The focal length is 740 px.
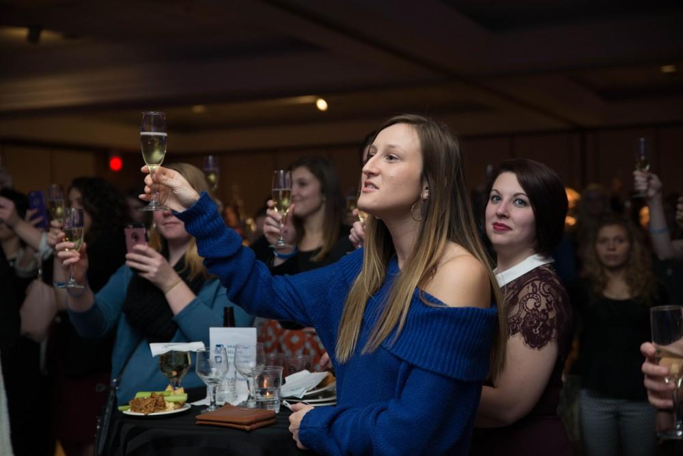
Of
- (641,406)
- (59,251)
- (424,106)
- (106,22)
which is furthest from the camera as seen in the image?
(424,106)

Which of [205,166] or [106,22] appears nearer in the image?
[205,166]

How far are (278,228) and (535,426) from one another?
4.26 ft

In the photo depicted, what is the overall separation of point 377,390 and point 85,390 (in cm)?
264

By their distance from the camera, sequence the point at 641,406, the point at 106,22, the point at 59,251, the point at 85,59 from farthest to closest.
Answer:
the point at 85,59, the point at 106,22, the point at 641,406, the point at 59,251

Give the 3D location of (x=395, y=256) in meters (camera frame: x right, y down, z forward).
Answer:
(0.15, 0.08, 2.00)

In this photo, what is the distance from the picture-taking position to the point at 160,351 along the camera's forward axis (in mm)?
2418

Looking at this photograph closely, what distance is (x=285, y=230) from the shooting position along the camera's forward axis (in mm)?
3277

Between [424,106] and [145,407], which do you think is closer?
[145,407]

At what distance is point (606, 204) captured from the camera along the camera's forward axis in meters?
6.73

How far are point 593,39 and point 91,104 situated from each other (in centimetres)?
550

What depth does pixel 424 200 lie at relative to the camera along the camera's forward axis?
184 centimetres

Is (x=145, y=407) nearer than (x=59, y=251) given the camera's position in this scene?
Yes

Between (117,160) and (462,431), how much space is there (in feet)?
39.2

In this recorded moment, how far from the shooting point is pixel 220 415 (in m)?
2.08

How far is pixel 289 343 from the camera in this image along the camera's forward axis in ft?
10.8

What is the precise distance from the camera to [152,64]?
8062 mm

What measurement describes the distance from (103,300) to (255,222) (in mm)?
3858

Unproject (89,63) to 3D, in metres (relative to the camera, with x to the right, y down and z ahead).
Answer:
(-2.80, -1.84, 8.23)

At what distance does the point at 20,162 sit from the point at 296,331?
30.4 feet

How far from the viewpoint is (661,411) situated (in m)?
1.73

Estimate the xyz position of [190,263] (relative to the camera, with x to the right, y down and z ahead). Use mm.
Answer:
(-607, 141, 2965)

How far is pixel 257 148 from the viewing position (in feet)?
44.0
